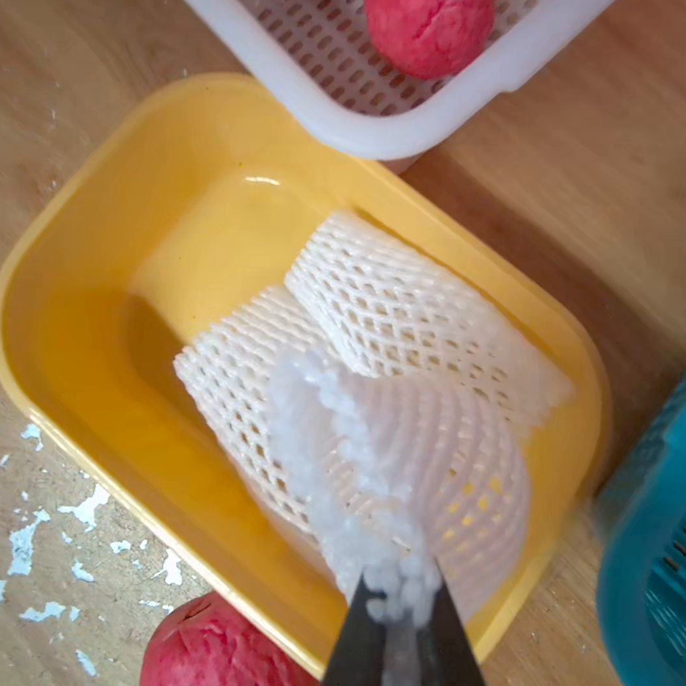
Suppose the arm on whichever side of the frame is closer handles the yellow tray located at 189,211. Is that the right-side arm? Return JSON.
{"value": "no"}
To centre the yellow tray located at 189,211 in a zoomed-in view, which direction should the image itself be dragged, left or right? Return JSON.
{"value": "right"}
